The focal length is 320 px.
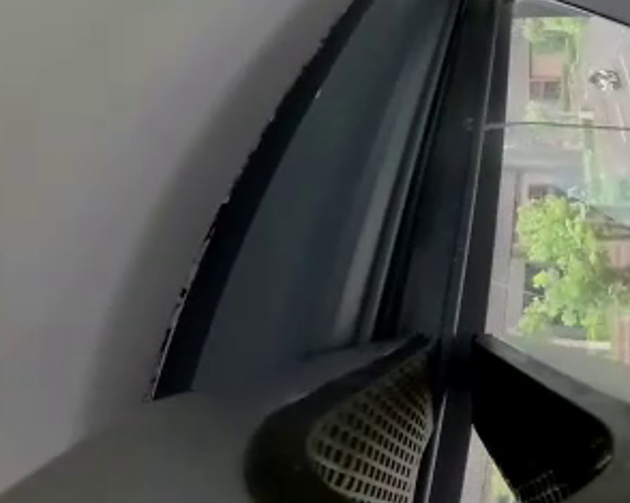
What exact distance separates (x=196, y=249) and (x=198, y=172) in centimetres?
3.6

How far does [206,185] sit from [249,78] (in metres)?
0.06

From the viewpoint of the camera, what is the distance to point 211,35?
0.456 feet

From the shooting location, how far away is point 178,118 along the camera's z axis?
0.459ft

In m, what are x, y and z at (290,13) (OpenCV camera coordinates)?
(-0.025, -0.139, 0.171)

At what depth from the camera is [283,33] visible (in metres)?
0.17

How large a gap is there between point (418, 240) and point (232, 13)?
143 millimetres

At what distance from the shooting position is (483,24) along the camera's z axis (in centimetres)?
12.1

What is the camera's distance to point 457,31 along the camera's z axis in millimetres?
125

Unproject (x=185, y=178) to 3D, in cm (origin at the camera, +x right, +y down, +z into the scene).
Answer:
(-5.9, -3.0, 15.0)

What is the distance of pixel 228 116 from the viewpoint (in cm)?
16.0

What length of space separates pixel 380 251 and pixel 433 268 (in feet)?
0.07

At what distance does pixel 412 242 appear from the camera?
11.9cm

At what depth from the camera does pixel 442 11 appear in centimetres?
12.7

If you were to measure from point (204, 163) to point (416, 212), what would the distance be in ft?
0.33

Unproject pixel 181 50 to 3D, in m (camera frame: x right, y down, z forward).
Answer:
(-0.064, -0.082, 0.131)

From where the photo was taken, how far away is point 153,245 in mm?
144
